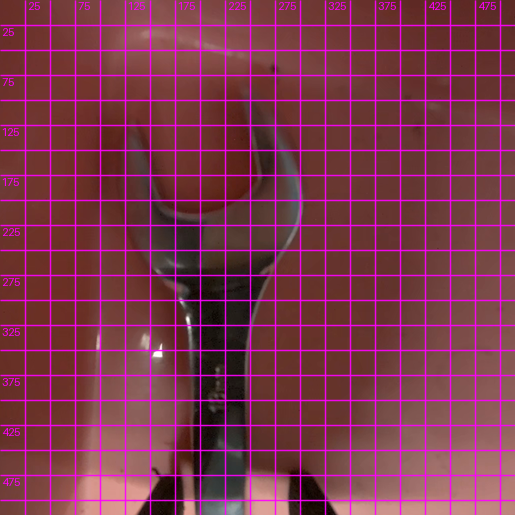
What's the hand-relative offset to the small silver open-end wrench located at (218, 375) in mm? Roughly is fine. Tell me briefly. Move 5 mm left, 37 mm up and 1 mm forward.
